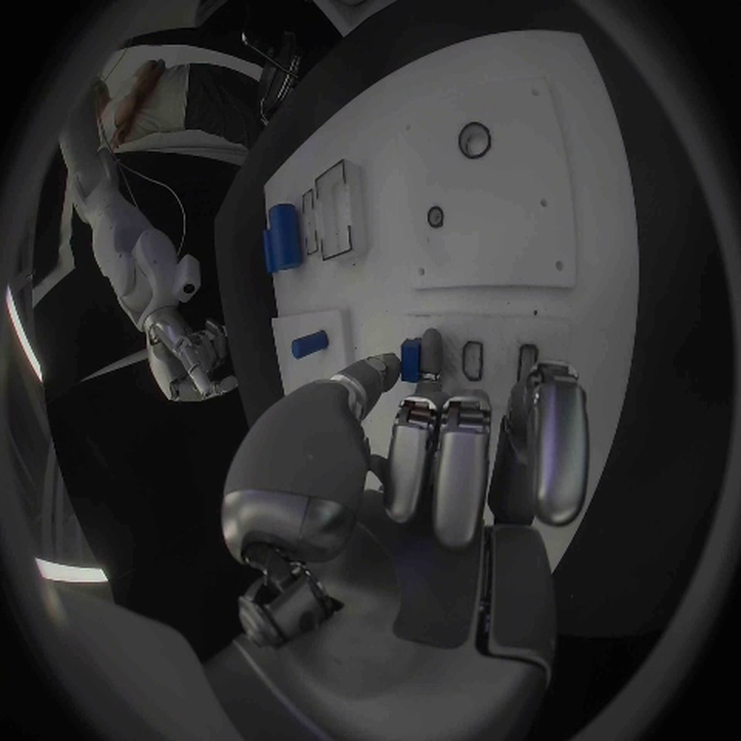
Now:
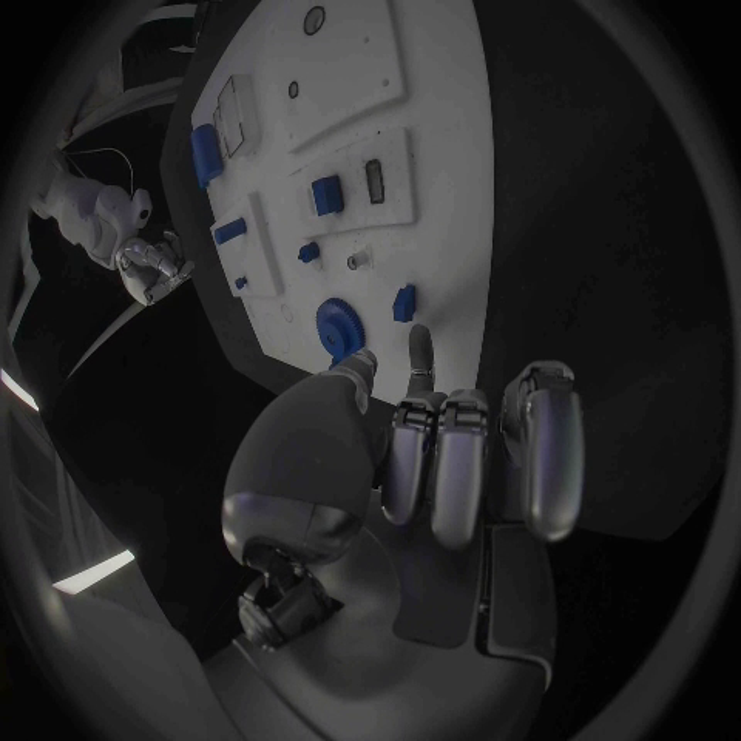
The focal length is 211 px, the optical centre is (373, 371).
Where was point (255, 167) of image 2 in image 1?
[352, 281]
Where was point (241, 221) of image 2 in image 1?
[323, 335]
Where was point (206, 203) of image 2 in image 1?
[269, 290]
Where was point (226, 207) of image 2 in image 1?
[298, 308]
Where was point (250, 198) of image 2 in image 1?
[342, 316]
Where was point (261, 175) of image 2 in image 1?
[360, 293]
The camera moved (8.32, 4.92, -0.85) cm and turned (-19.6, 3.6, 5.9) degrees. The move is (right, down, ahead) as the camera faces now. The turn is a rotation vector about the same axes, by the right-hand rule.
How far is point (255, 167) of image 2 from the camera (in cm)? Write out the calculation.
Match in image 1: (352, 281)
Lens distortion: too large to triangulate
Estimated depth ≈ 16.0 cm
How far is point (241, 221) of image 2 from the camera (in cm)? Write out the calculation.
Match in image 1: (323, 335)
Lens distortion: too large to triangulate
Estimated depth ≈ 18.8 cm
